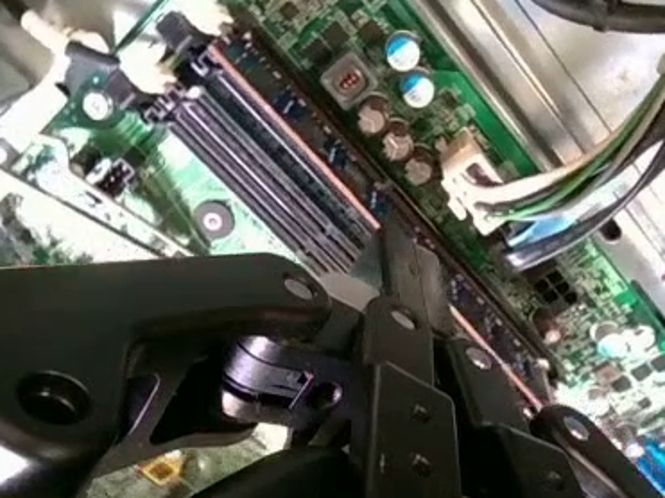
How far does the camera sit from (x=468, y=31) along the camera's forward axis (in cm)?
19.1

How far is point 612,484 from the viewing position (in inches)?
4.05

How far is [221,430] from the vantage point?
10.4 centimetres

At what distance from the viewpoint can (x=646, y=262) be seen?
0.22 metres

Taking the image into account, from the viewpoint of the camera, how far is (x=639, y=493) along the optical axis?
103 mm

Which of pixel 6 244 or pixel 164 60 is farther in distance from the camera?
pixel 6 244

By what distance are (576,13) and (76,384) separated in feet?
0.50

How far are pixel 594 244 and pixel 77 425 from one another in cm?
17.0

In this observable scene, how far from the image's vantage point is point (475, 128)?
192 mm

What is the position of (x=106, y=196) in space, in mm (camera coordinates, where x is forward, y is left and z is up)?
(193, 60, 14)

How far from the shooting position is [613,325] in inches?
8.38

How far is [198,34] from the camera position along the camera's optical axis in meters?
0.17

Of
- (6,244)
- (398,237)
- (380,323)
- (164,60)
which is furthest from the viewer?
(6,244)

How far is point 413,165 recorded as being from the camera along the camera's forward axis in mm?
184

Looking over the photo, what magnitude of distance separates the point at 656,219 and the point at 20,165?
0.18 meters

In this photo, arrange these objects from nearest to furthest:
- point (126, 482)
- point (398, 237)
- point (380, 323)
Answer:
point (380, 323), point (398, 237), point (126, 482)

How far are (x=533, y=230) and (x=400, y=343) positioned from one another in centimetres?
8.2

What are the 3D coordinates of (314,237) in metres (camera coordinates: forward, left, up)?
(0.204, 0.005, 0.003)

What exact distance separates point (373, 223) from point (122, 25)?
89mm

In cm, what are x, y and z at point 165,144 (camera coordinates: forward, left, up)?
(20.2, 4.6, 2.9)

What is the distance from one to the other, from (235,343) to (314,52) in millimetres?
107

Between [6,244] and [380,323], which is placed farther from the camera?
[6,244]

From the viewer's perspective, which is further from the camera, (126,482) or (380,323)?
(126,482)
